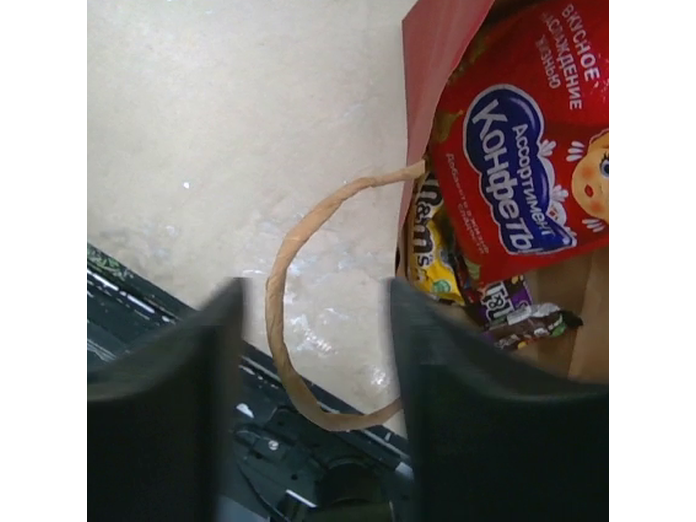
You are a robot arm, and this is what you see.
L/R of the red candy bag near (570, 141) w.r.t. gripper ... right
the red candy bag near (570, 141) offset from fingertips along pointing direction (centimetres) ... 12.3
